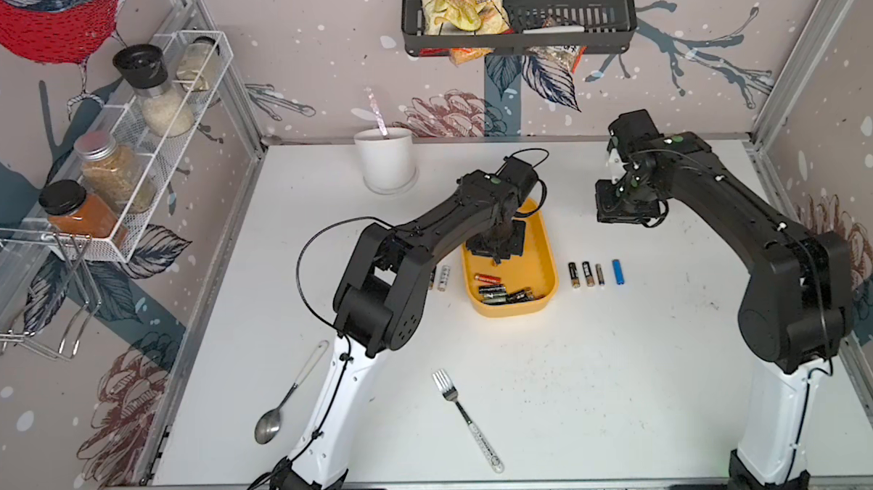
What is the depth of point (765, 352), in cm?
55.1
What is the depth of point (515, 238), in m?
0.935
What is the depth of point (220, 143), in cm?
114.0
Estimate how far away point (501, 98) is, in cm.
121.9
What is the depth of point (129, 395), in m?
0.837
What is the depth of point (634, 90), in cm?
121.4
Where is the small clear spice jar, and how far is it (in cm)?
(195, 65), 85.9 cm
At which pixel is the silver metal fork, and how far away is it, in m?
(442, 378), 0.875 m
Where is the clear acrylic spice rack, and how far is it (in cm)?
(160, 90), 76.3 cm
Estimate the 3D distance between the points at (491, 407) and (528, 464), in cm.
9.9
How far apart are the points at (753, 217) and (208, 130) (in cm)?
101.6
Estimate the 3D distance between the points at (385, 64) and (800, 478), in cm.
98.3
